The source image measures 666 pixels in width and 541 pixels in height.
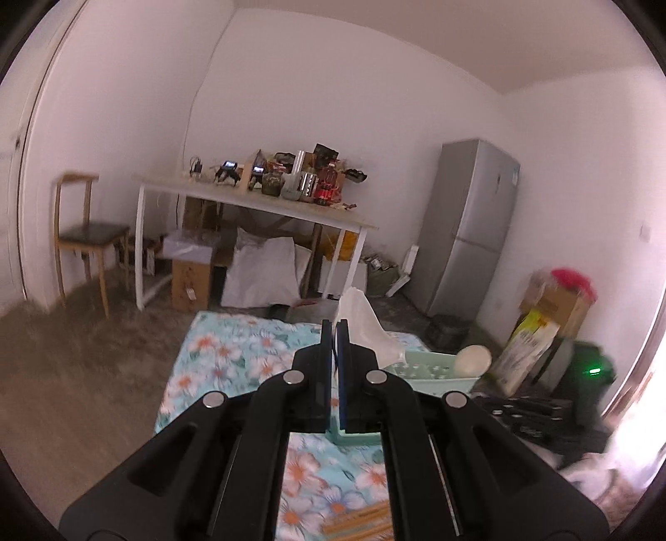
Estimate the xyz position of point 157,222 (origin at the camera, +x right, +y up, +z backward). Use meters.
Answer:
(-1.621, 0.388, -1.912)

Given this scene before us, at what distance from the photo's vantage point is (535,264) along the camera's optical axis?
171.5 centimetres

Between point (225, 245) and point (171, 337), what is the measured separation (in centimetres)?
74.2

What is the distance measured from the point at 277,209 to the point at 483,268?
1.91m

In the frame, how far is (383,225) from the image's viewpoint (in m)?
2.44

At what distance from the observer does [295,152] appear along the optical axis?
215.6 cm

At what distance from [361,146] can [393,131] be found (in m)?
0.38

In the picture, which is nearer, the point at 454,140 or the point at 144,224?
the point at 144,224

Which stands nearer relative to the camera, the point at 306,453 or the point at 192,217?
the point at 306,453

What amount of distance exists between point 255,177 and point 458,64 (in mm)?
2788

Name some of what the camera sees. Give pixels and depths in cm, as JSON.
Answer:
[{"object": "white paddle", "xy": [362, 325], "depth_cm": 14.7}, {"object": "grey fridge", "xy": [470, 224], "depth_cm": 192.2}]

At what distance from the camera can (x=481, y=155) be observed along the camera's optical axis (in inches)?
69.00

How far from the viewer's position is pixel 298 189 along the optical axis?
145.9 centimetres

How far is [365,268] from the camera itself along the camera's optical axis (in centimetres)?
210.8

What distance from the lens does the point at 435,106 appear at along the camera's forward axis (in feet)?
7.16

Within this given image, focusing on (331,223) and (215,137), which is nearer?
(331,223)

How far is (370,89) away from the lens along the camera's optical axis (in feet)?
6.83

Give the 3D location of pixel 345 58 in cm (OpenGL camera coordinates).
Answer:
(10.6, 208.2, -196.9)
